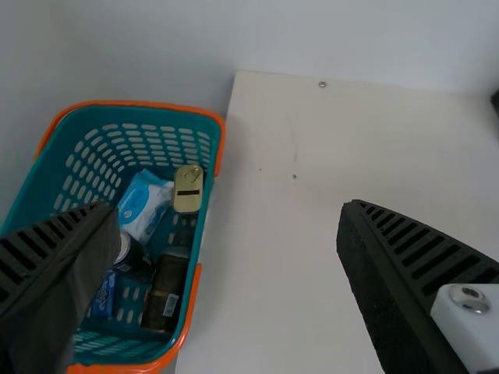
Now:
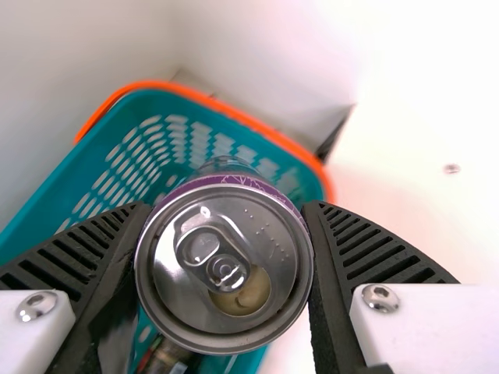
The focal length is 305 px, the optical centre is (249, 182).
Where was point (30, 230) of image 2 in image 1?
[24, 219]
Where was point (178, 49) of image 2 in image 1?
[104, 88]
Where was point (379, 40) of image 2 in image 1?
[218, 18]
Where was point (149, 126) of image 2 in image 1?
[92, 138]
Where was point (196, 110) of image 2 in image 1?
[117, 113]
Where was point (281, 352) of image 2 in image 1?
[232, 246]
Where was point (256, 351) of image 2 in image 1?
[196, 234]
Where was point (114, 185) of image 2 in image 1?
[81, 187]
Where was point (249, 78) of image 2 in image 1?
[160, 86]
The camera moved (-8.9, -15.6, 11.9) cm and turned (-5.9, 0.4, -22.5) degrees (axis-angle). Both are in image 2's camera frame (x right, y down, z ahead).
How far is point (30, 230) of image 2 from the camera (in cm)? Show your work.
Match in image 1: (24, 219)
Lens distortion: small
With the camera's turn undone = (24, 219) rotated by (5.9, -0.4, 22.5) degrees = (28, 98)
Shift in y = 98 - 230 = -132 px
Pixels from centre = 98 - 182 = -84 px
Depth = (focal length * move down - pixels from centre * move ahead) / shift = (305 * (-15.6) - (-84) * 11.9) / (-132) = (-4758 - (-999.6)) / (-132) = -3758.4 / (-132) = 28.5 cm
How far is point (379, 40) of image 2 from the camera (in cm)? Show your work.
Match in image 1: (218, 18)
Lens distortion: small
With the camera's turn undone = (218, 18) rotated by (5.9, -0.4, 22.5) degrees = (290, -24)
Shift in x = 290 - 379 = -89 px
Pixels from centre = 290 - 249 = 41 px
Depth = (focal length * move right - pixels from centre * move ahead) / shift = (305 * (-8.9) - 41 * 11.9) / (-89) = (-2714.5 - 487.9) / (-89) = -3202.4 / (-89) = 36.0 cm
